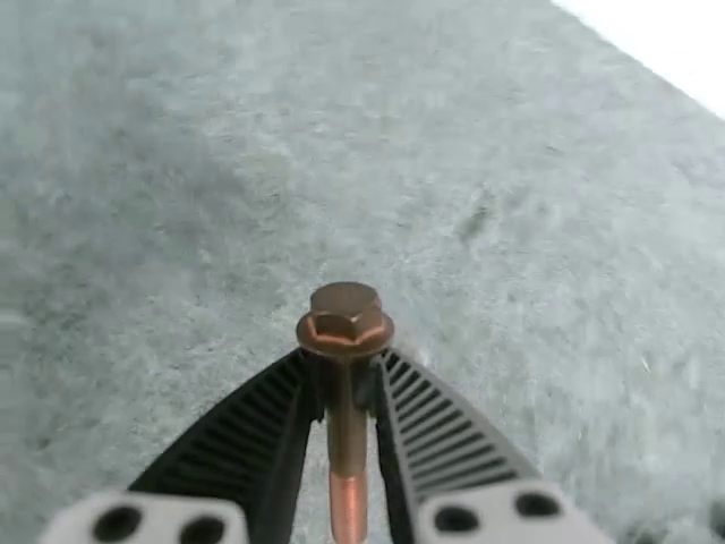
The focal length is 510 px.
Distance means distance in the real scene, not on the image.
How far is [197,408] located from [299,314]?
0.222ft

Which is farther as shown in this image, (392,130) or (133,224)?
(392,130)

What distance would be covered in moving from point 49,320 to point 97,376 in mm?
38

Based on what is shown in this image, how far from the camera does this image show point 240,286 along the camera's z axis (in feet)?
0.891

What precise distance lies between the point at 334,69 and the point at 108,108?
0.139m

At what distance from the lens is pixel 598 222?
322mm

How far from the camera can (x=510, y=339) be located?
28.4 cm

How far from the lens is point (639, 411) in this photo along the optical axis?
28.0 centimetres

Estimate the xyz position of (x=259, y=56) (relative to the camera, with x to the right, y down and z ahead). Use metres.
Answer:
(-0.065, -0.138, 0.328)

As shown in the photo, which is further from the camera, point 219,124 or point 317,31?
point 317,31

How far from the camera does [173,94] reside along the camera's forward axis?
30.8 centimetres

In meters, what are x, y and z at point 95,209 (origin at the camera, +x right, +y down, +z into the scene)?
(-0.143, -0.034, 0.275)

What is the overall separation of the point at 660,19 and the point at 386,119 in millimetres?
212

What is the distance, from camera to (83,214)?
0.894 feet

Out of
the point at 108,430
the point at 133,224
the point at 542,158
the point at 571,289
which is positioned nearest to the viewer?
the point at 108,430

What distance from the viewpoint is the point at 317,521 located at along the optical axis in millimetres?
236

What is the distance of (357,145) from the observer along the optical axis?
12.41 inches

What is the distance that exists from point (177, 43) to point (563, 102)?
258 mm

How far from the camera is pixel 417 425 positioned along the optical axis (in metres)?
0.097

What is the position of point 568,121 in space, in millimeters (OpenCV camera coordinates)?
(140, -102, 348)

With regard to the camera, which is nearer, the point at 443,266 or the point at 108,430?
the point at 108,430

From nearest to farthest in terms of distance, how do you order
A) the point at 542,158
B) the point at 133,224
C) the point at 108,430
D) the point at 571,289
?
the point at 108,430 < the point at 133,224 < the point at 571,289 < the point at 542,158
